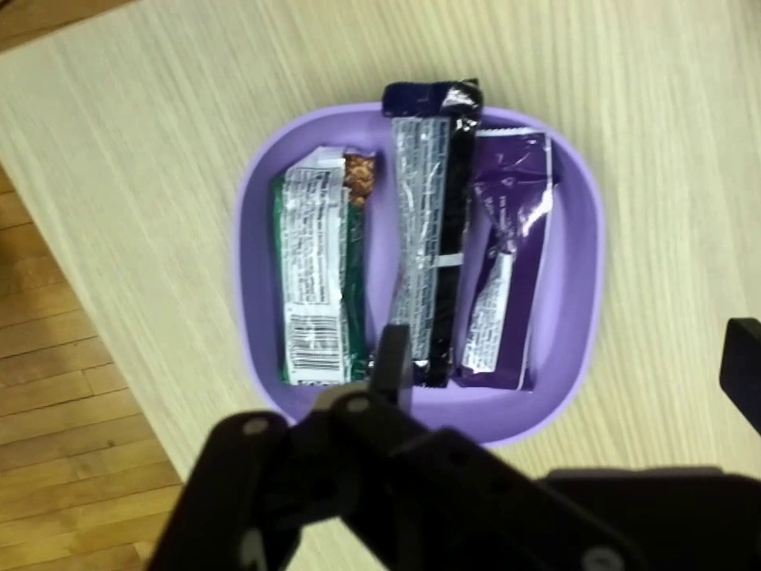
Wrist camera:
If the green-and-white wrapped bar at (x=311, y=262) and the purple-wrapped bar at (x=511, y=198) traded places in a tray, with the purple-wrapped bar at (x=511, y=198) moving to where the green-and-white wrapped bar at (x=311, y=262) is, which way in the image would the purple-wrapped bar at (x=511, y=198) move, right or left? left
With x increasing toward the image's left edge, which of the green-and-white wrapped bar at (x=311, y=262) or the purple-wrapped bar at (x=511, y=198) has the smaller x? the purple-wrapped bar
